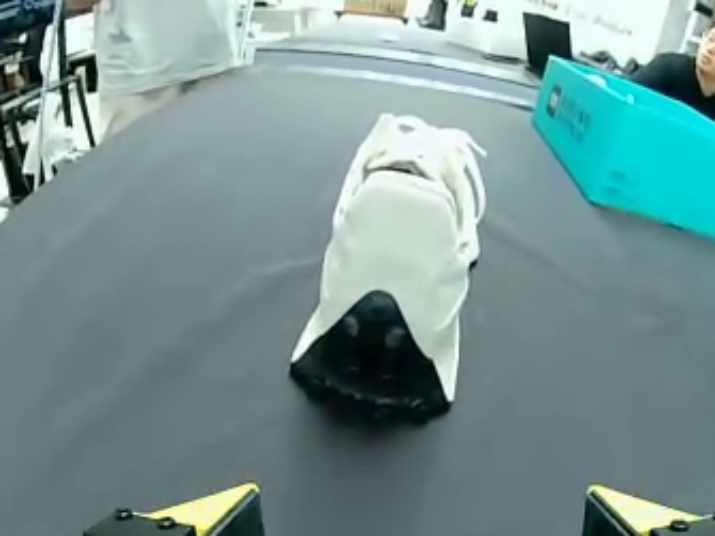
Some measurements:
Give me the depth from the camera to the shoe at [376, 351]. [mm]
200
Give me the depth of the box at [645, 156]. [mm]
464
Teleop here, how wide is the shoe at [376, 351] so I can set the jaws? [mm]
65
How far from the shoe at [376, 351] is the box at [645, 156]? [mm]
446
